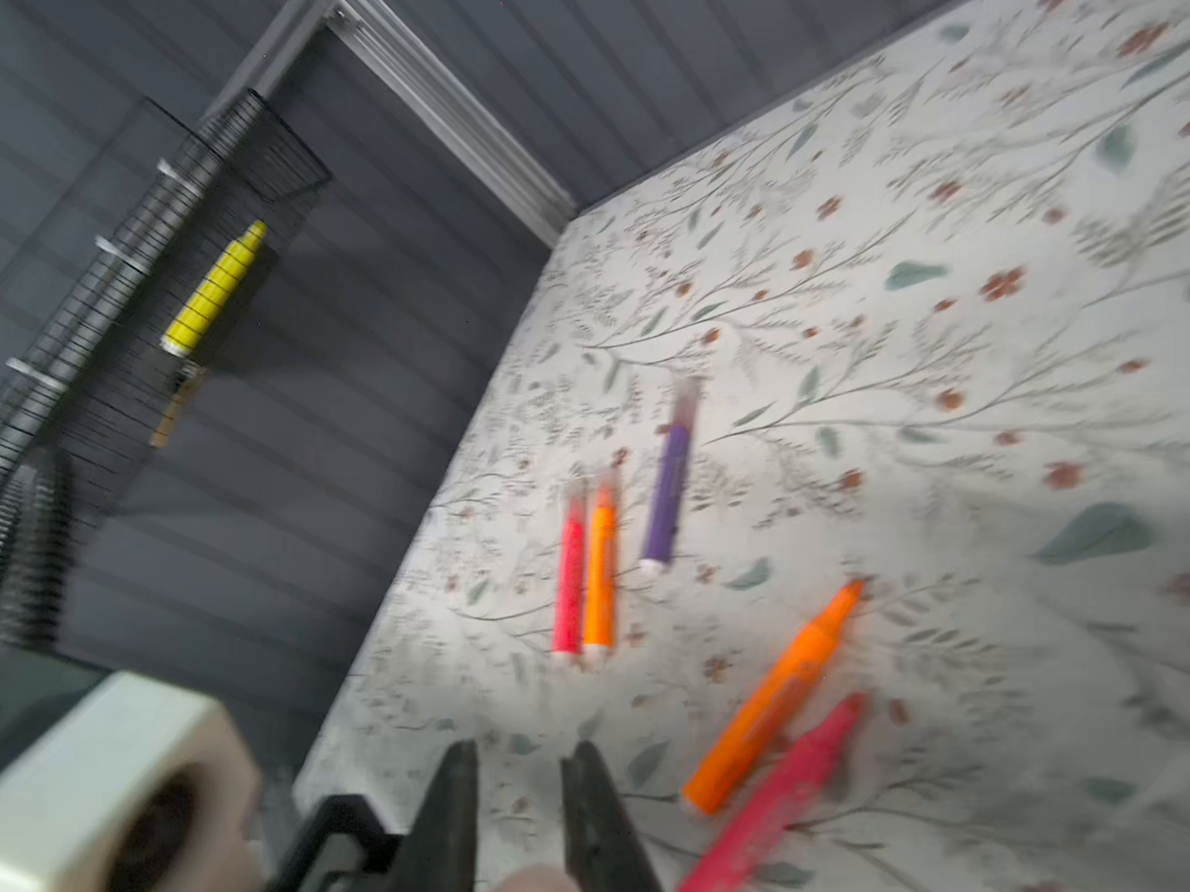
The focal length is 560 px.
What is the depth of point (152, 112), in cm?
54.3
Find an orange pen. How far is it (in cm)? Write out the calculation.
Location: (773, 704)
Opposite edges: (692, 806), (861, 590)
Span in pixels = sqrt((861 - 692)^2 + (806 - 590)^2) = 274 px
Physical span ≈ 11.6 cm
Depth = focal length * physical span / span in pixels = 560 * 11.6 / 274 = 23.7 cm
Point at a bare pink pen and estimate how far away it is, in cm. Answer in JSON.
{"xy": [812, 760], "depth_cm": 22.1}
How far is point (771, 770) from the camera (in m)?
0.240
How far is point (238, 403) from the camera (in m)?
0.589
